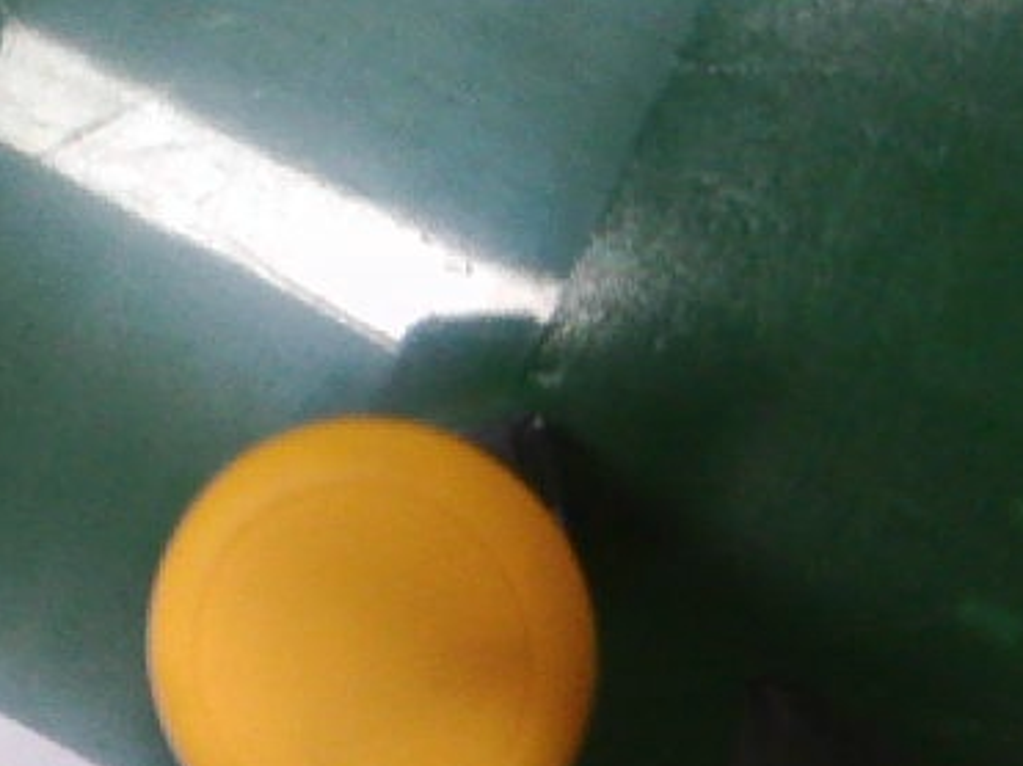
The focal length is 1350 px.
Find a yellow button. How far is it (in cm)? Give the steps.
Location: (368, 635)
Opposite edges: (150, 650), (594, 650)
Apparent size = 594 − 150 = 444 px
Actual size ≈ 3.8 cm
Distance = focal length × actual size / apparent size = 1350 × 3.8 / 444 = 11.6 cm
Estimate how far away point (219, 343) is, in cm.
19.2
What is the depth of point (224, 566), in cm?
11.4
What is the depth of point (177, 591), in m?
0.117
